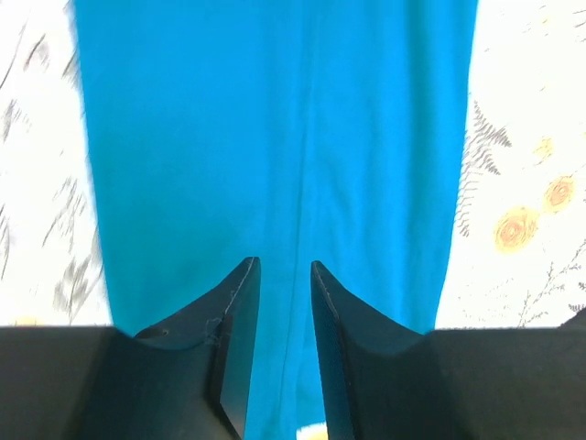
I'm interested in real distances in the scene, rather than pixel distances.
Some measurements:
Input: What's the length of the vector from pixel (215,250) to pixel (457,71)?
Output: About 16.9 cm.
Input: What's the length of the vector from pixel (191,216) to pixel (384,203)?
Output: About 11.2 cm.
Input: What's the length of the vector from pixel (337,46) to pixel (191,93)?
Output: About 7.7 cm.
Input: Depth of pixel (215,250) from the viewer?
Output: The depth is 20.2 cm.
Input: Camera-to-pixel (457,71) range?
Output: Somewhere near 20.0 cm.
